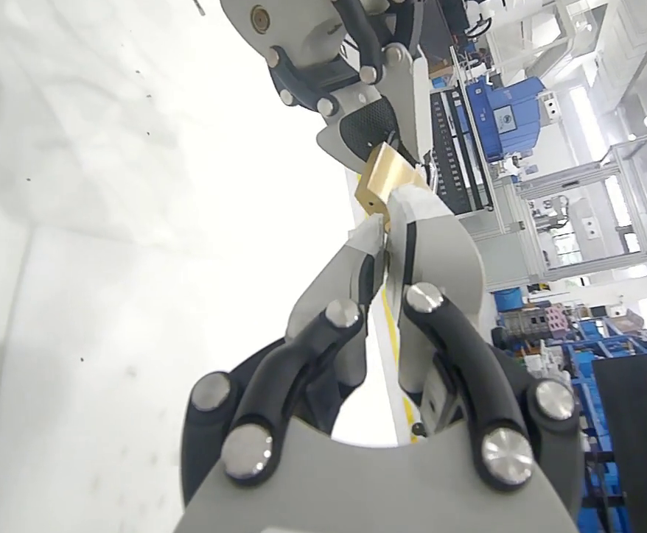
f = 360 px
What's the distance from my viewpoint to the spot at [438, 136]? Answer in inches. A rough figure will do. 101 inches.
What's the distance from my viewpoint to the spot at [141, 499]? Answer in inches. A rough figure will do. 10 inches.
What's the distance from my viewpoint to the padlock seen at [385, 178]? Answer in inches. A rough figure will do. 6 inches.
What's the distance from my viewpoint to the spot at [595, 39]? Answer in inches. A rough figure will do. 189 inches.
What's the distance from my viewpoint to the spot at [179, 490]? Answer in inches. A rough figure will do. 11 inches.
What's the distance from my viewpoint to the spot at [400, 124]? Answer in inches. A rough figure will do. 6 inches.
